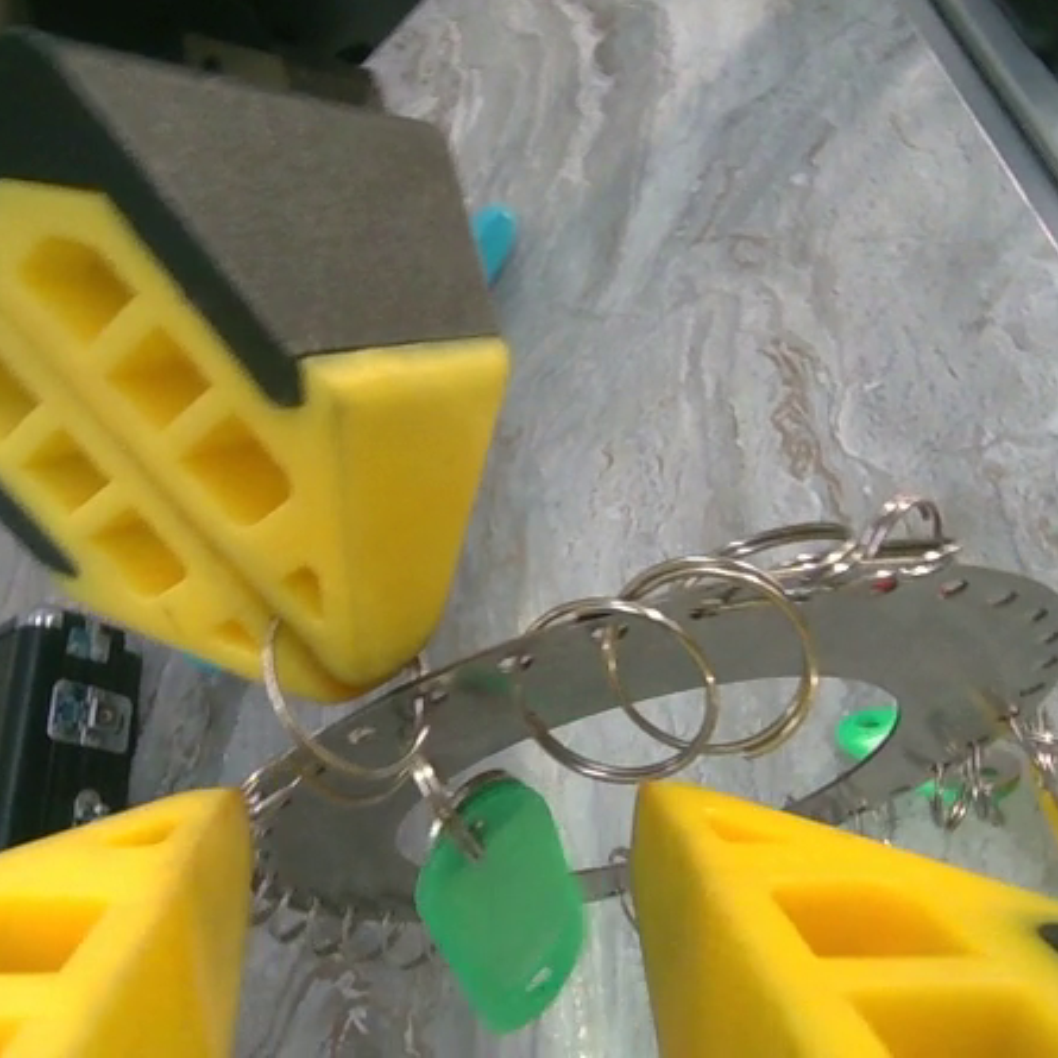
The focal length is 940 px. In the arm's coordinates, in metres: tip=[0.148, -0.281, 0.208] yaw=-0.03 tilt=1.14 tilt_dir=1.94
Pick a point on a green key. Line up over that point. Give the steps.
Green key: pixel (502, 888)
Where the gripper would land: (958, 961)
Gap right in the picture ≈ -0.012 m
Gap up in the picture ≈ 0.000 m
Picture right, in the arm's axes = (cos(yaw), sin(yaw)) = (cos(-0.03), sin(-0.03)) = (1.000, -0.030)
Picture up, in the arm's axes = (-sin(yaw), cos(yaw)) = (0.030, 1.000)
Move = gap right × picture right + gap up × picture up = -0.012 × (1.000, -0.030) + 0.000 × (0.030, 1.000) = (-0.012, 0.000) m
Goal = tip + move = (0.148, -0.281) + (-0.012, 0.000) = (0.136, -0.281) m
Distance to move = √((-0.012)² + 0.000²) = 0.012 m
Lined up already (within 0.02 m)? 0.012 < 0.02, so yes
